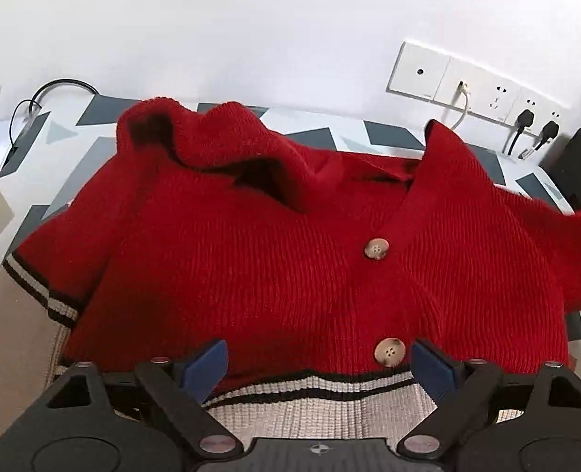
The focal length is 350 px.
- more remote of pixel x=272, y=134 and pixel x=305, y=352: pixel x=272, y=134
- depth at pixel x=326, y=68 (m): 0.487
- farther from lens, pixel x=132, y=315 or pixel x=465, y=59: pixel x=465, y=59
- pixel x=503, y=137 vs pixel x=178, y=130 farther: pixel x=503, y=137
